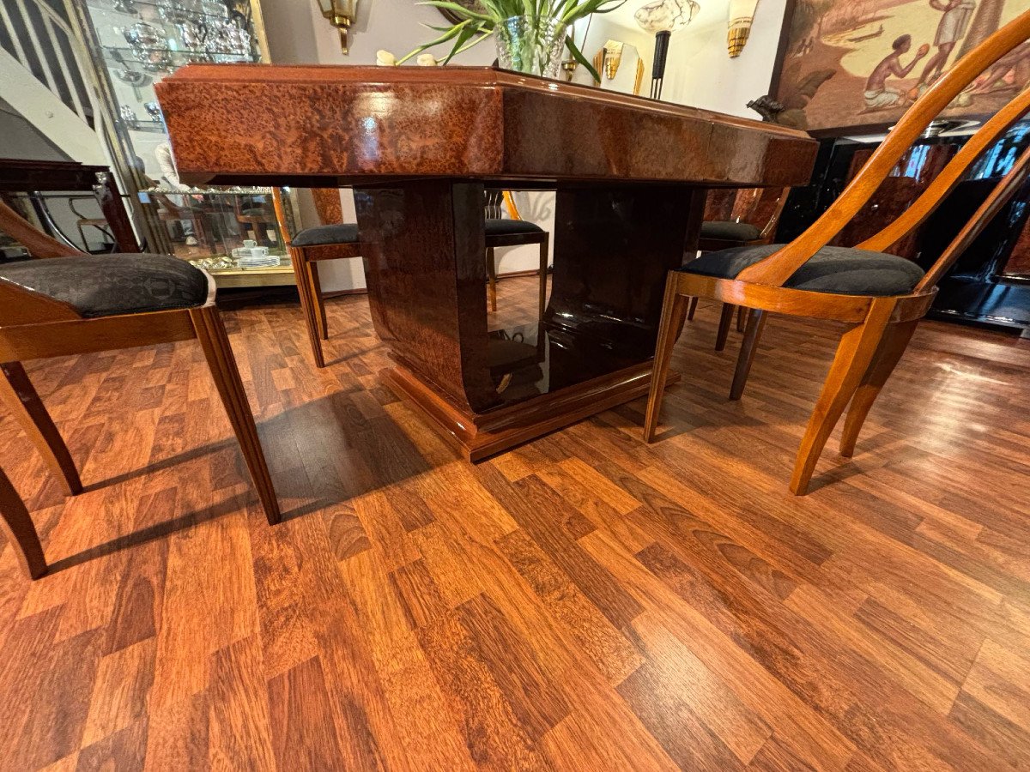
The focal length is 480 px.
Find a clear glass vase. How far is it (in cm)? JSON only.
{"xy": [530, 45], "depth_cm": 130.4}
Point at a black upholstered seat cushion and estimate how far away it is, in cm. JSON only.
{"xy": [820, 268], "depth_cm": 108.8}
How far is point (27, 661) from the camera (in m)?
0.878
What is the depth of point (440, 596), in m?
0.999
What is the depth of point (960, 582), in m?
1.034
